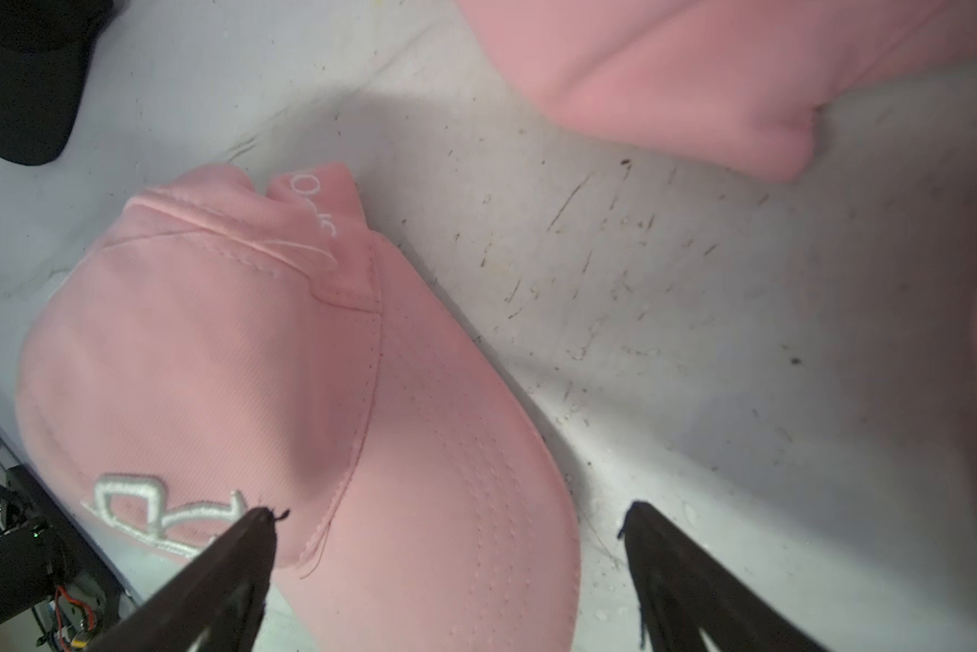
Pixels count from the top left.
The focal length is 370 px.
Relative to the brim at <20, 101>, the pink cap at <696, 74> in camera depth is closer.
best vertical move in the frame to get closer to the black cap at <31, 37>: up
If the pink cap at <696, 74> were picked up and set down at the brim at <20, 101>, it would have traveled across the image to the left.
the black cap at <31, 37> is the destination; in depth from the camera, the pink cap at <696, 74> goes farther
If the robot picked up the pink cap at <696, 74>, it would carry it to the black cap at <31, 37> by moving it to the left in the frame.
